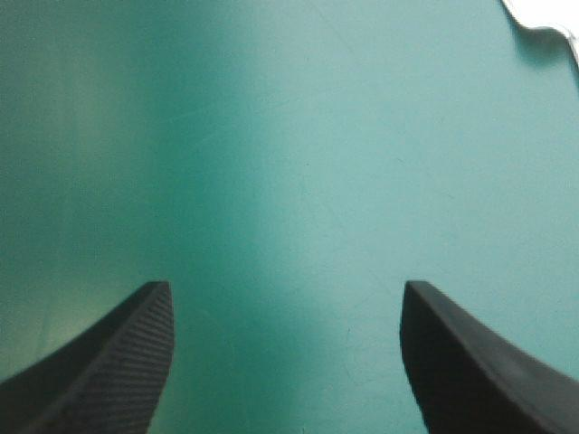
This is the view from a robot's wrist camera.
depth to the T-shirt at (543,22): 0.384m
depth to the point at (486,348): 0.083m
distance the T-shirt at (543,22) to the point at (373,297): 0.276m
